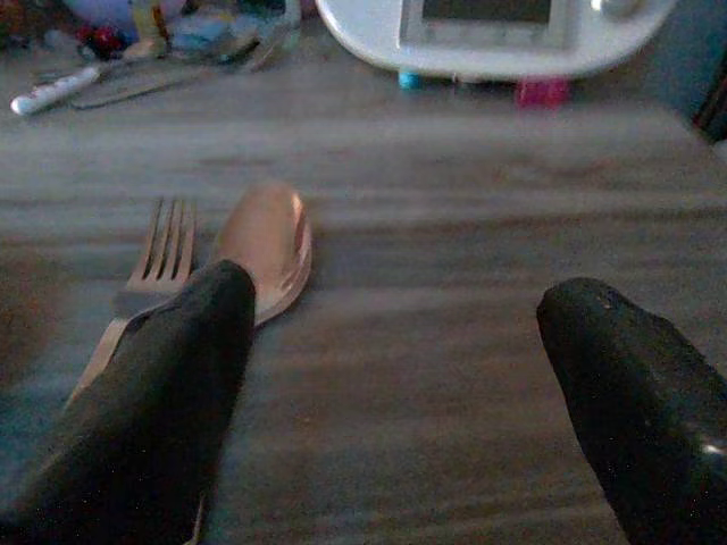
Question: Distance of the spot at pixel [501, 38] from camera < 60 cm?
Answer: yes

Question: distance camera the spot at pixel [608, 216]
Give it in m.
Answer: 0.215 m

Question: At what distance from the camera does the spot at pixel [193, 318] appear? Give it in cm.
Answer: 7.5 cm

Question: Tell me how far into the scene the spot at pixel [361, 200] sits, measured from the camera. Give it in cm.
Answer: 22.5 cm

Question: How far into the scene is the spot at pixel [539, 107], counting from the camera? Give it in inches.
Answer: 12.5 in

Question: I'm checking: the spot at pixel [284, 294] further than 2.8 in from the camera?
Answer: yes

